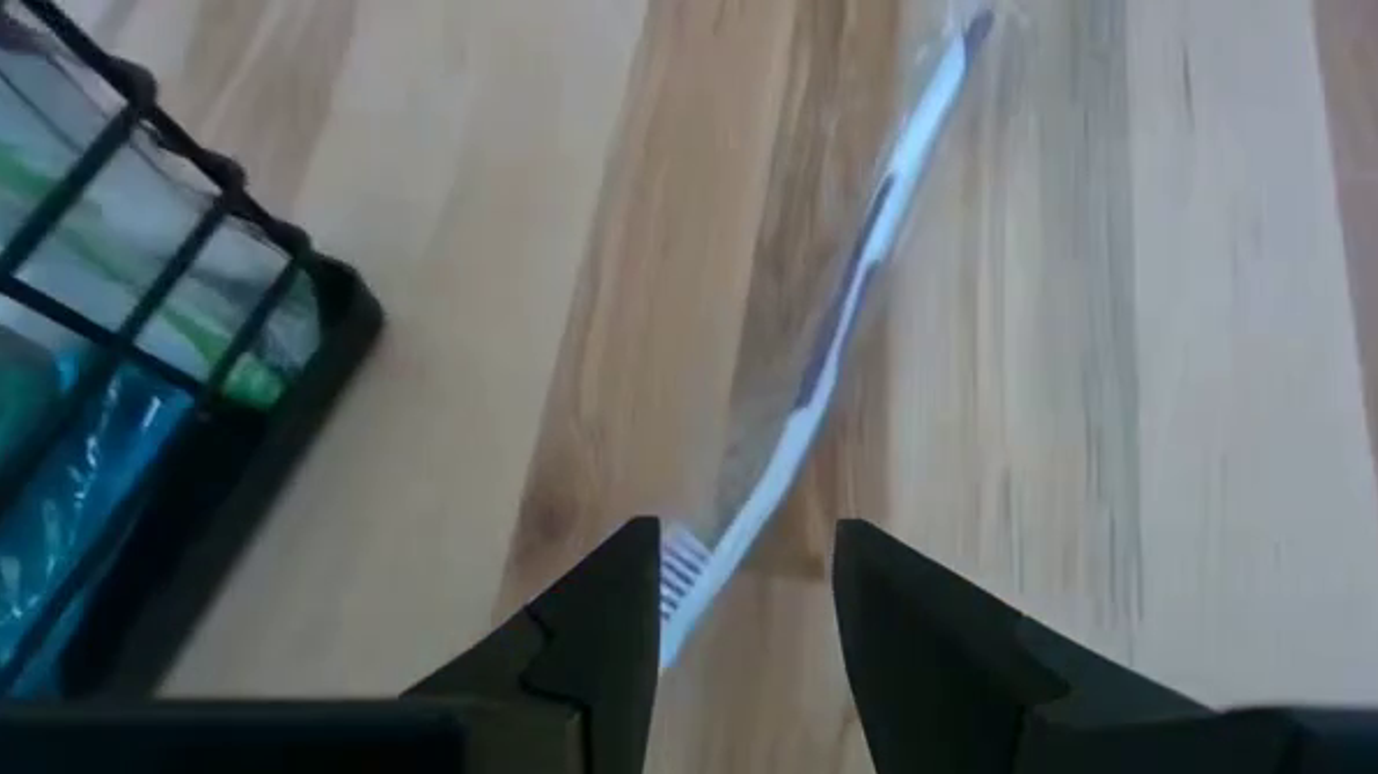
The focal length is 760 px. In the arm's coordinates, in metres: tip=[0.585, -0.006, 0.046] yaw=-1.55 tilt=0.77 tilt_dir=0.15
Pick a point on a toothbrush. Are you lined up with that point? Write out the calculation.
Toothbrush: pixel (700, 568)
Spot straight below the gripper: (758, 605)
Gap right in the image ≈ -0.011 m
Gap up in the image ≈ 0.007 m
Image right, in the arm's axes = (cos(yaw), sin(yaw)) = (cos(-1.55), sin(-1.55)) = (0.021, -1.000)
Image up, in the arm's axes = (-sin(yaw), cos(yaw)) = (1.000, 0.021)
Move = gap right × image right + gap up × image up = -0.011 × (0.021, -1.000) + 0.007 × (1.000, 0.021) = (0.007, 0.011) m
Target = tip + move = (0.585, -0.006) + (0.007, 0.011) = (0.592, 0.005) m
Length of the move = √(0.007² + 0.011²) = 0.013 m
Lined up (within 0.02 m)? 0.013 < 0.02, so yes
